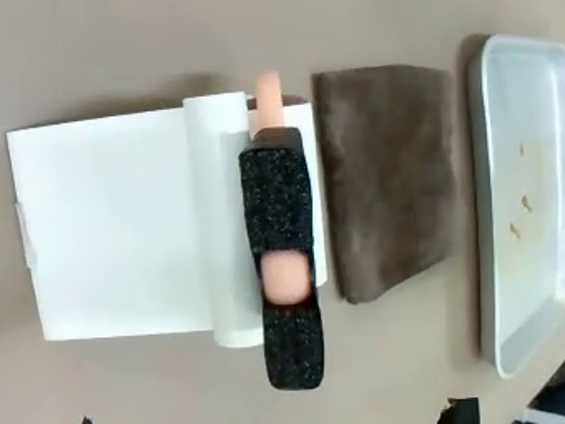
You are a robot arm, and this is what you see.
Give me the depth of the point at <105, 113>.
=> approximately 29.4 centimetres
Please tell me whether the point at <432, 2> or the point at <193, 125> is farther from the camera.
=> the point at <432, 2>
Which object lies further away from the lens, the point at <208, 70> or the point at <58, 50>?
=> the point at <208, 70>
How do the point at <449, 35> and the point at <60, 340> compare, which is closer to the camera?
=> the point at <60, 340>
